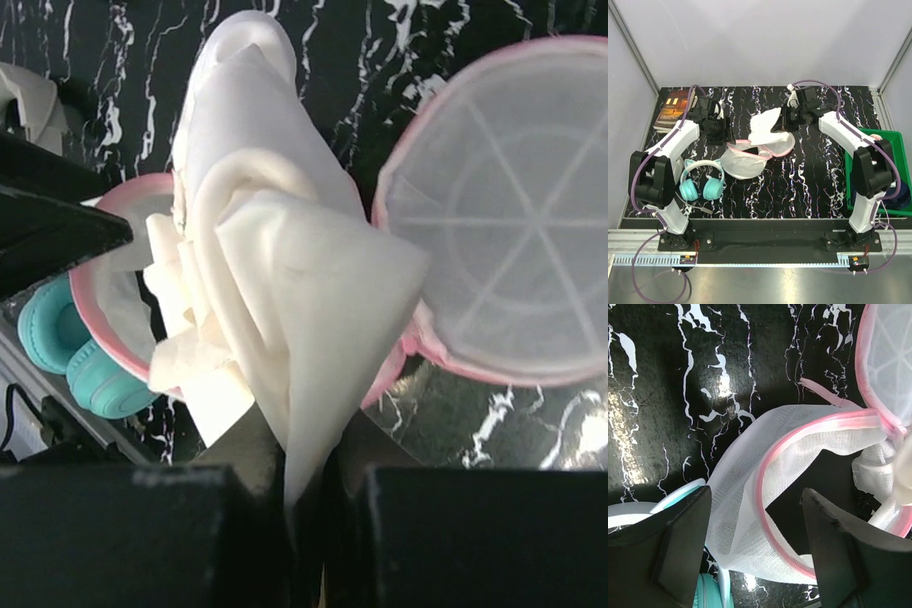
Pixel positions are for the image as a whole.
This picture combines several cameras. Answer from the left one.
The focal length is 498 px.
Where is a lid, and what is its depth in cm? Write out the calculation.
Pixel: (551, 229)
Opposite edges: (543, 38), (543, 385)
Span in pixels = 385 - 38 = 347 px
Actual span: about 15.9 cm
Depth = focal length * actual span / span in pixels = 498 * 15.9 / 347 = 22.8 cm
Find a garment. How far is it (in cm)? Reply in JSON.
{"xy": [274, 254], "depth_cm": 9.3}
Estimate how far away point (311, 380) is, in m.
0.09
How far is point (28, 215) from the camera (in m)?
0.23
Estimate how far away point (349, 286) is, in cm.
8.8
